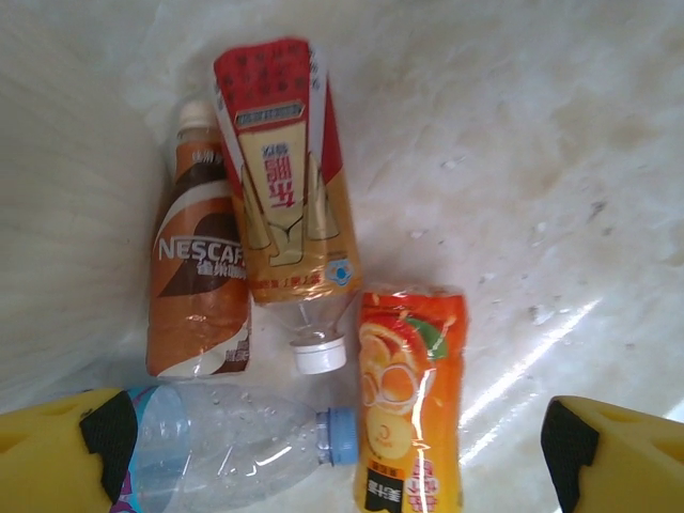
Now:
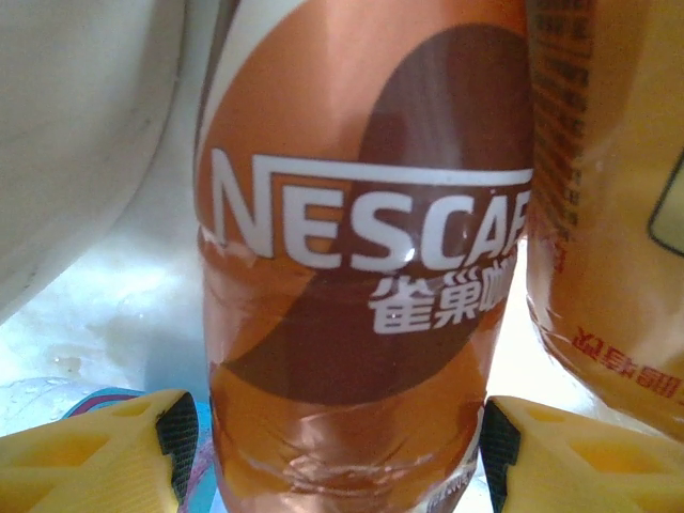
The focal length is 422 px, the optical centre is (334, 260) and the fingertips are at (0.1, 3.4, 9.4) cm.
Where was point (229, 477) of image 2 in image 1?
[153, 345]
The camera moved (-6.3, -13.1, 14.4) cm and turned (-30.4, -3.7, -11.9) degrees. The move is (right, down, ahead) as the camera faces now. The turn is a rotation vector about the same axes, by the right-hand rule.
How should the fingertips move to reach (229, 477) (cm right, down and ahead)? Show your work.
Same point in image 1: (153, 345)
Lens distortion: small
With the camera's turn undone = (153, 345) rotated by (30.4, 3.7, 11.9) degrees = (185, 78)
Parallax in y = 78 - 477 = -399 px
Pixels from centre = 78 - 260 = -182 px
Depth = (focal length * move down - pixels from centre * move ahead) / parallax = (422 * (-13.1) - (-182) * 14.4) / (-399) = (-5528.2 - (-2620.8)) / (-399) = -2907.4 / (-399) = 7.3 cm
Right of the camera = (x - centre x) * depth / focal length = (229 - 334) * 7.3 / 422 = -1.8 cm
Down from the camera = (y - centre y) * depth / focal length = (477 - 260) * 7.3 / 422 = 3.8 cm
From the fingertips = (right, down, depth) - fingertips = (-1.8, 3.8, 7.3) - (0.1, 3.4, 9.4) = (-1.9, 0.4, -2.1) cm
Between the fingers? yes
